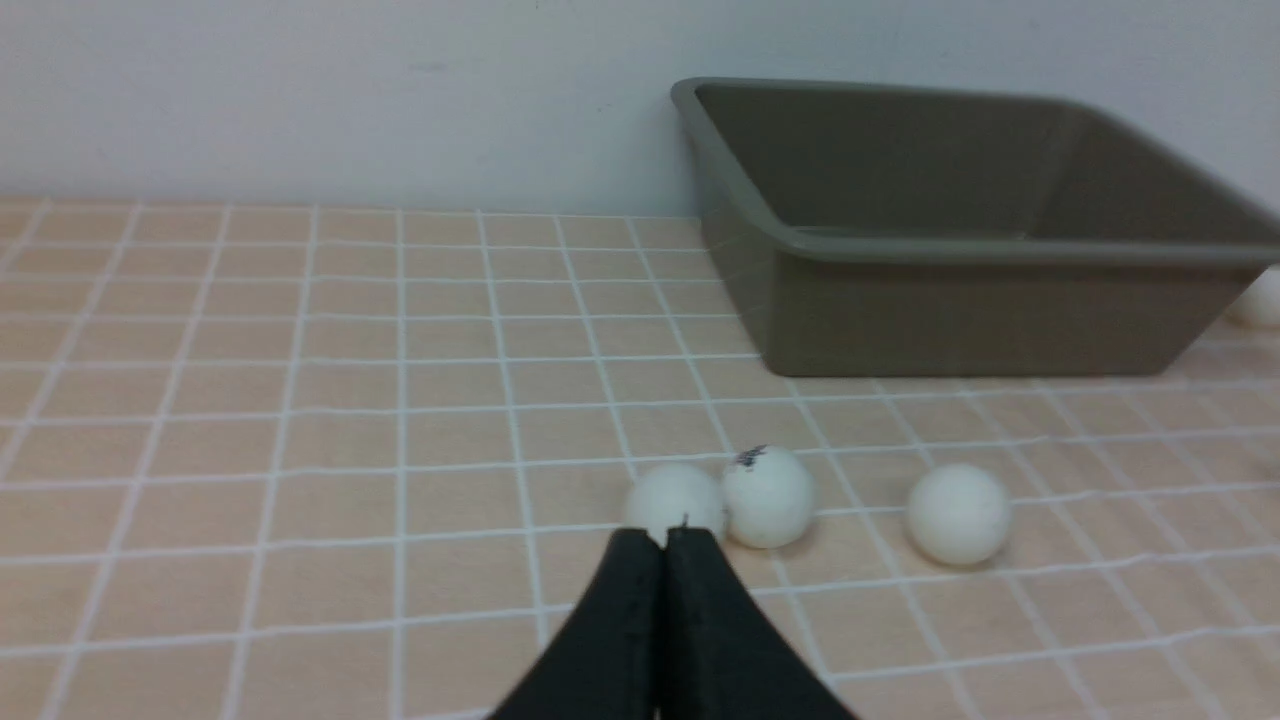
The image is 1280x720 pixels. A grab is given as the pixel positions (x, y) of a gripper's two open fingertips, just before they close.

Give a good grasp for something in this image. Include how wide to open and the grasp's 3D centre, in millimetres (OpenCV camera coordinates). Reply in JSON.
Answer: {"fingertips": [[868, 495], [1028, 588]], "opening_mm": 70, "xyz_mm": [122, 68, 366]}

